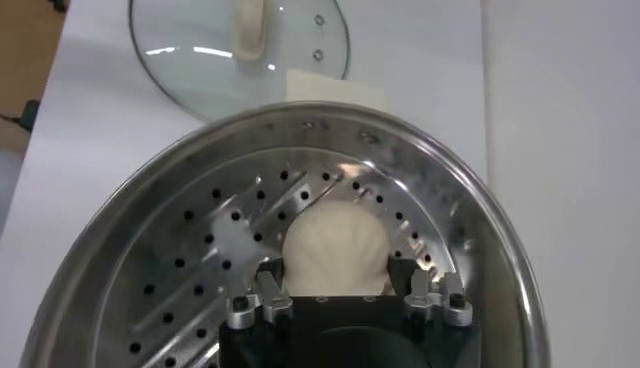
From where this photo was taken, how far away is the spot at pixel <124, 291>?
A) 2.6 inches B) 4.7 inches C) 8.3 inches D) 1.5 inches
C
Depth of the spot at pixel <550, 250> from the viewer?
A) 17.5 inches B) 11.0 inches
A
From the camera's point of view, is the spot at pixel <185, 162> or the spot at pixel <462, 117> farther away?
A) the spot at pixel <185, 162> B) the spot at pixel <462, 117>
B
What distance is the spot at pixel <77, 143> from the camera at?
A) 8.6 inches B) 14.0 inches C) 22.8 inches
B
